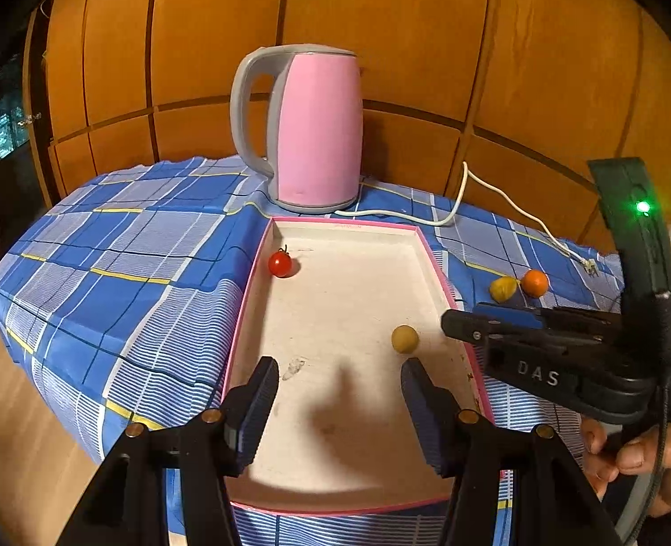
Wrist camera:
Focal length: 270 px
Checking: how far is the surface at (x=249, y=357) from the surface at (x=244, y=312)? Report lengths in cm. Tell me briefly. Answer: ~3.7 centimeters
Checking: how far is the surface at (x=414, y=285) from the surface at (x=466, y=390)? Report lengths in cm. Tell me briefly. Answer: ~13.5 centimeters
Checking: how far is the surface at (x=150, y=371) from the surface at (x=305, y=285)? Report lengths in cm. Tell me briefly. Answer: ~17.4 centimeters
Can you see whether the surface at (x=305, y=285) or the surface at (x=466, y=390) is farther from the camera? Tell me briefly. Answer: It's the surface at (x=305, y=285).
